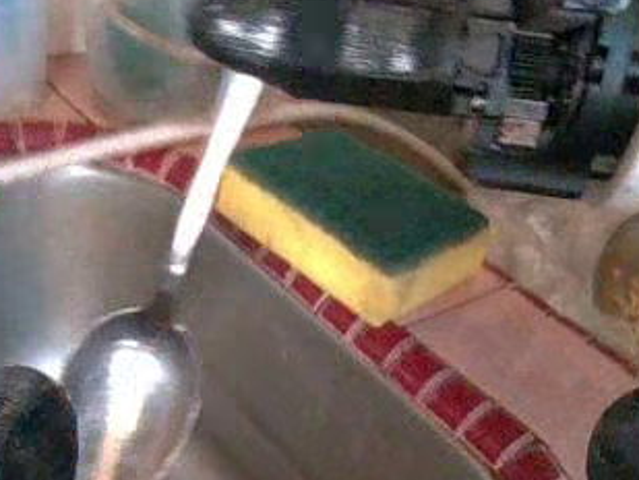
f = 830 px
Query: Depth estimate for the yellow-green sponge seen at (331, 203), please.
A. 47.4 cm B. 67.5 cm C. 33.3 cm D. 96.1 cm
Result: C.
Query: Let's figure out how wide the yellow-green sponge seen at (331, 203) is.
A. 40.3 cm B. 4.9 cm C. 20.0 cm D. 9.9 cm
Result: D.
